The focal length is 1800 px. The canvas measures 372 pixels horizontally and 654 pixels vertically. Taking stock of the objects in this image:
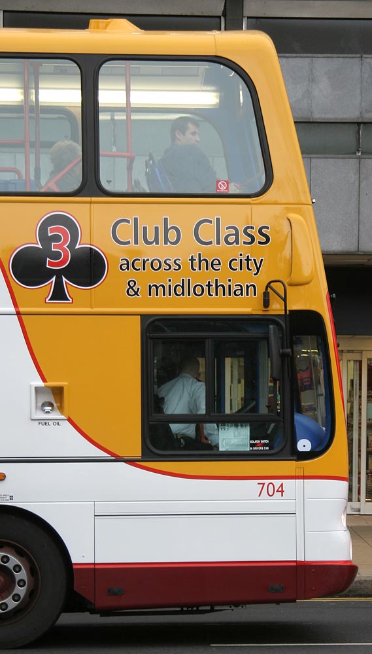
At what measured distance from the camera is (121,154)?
13.3 metres

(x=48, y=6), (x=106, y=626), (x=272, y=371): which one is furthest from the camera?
(x=48, y=6)

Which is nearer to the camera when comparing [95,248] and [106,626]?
[95,248]

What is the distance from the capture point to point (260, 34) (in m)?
13.7

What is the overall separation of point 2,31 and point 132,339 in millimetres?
2530

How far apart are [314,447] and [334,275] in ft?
49.1

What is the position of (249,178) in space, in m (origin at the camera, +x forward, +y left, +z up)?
(13.41, -0.47, 1.10)

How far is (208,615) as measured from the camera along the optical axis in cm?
1687

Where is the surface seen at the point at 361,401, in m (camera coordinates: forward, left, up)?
(29.44, -2.88, -1.21)

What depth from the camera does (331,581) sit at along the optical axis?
13.1 meters

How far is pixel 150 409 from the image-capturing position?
43.2ft

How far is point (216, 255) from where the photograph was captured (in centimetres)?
1333

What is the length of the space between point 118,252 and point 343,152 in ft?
45.6

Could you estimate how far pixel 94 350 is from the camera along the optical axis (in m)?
13.1

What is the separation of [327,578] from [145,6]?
15646mm

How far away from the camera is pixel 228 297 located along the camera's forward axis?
524 inches

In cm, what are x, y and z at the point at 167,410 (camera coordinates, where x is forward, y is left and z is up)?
(1321, 14, -61)

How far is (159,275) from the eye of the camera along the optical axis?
1326cm

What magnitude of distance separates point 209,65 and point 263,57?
0.41 meters

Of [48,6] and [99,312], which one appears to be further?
[48,6]

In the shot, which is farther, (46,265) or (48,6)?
(48,6)

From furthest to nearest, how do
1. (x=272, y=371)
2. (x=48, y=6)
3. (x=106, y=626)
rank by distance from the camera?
(x=48, y=6), (x=106, y=626), (x=272, y=371)

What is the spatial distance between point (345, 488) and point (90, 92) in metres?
3.50
